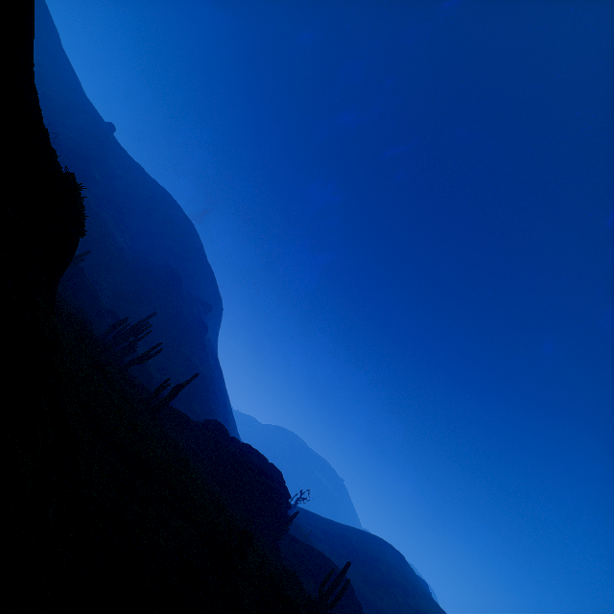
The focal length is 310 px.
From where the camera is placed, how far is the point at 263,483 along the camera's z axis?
29219 mm

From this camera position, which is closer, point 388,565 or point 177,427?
point 177,427

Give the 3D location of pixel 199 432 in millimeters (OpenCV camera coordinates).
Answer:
(-11382, 13203, 32375)

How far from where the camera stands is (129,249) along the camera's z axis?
246 feet

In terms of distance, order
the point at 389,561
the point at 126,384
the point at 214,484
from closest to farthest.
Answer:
the point at 126,384, the point at 214,484, the point at 389,561

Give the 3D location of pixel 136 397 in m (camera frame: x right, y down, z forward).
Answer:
(-11.07, 5.89, 19.95)

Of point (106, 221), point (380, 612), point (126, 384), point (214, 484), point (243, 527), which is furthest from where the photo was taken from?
point (106, 221)

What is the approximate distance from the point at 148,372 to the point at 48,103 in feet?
261

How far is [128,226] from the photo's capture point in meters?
79.7

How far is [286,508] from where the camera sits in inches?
1313

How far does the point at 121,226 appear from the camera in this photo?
76.4 meters

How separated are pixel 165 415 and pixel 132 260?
55605 mm

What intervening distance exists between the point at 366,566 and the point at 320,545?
10275mm

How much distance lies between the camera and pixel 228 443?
31312 mm

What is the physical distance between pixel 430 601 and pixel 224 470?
72.2 meters

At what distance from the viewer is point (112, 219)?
73875 millimetres

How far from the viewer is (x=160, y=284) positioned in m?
72.2

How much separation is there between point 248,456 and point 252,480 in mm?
2238

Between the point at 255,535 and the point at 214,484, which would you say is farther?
the point at 214,484

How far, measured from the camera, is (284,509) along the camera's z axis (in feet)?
106

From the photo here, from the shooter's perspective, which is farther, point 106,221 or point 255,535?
point 106,221

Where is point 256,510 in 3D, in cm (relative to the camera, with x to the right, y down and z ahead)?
(-450, 1823, 2745)

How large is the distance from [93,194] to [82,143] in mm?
17470
